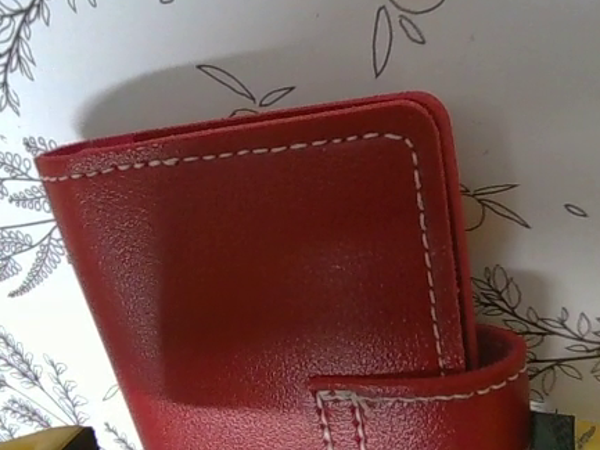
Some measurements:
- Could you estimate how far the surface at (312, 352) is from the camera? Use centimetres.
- Roughly 8.5 centimetres.
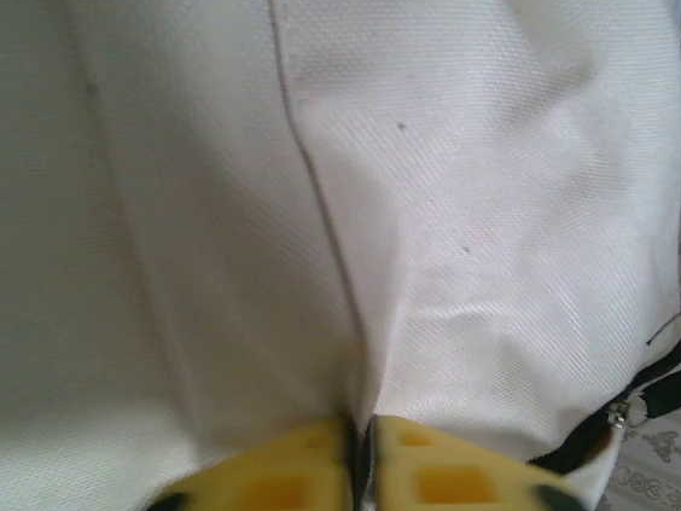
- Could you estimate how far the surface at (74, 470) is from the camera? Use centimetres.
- Roughly 10.3 centimetres.
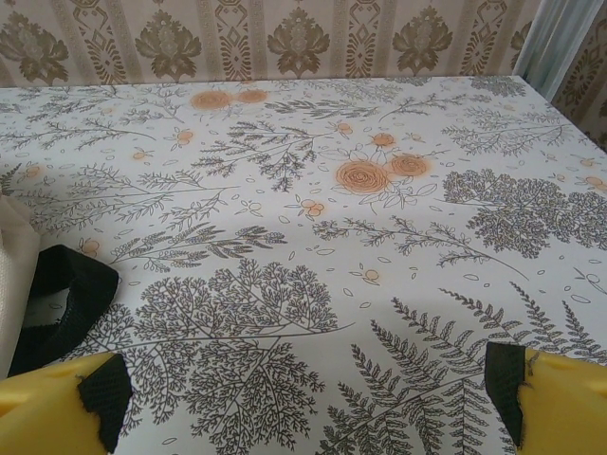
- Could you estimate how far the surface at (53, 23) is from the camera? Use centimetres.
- Roughly 37.3 centimetres.
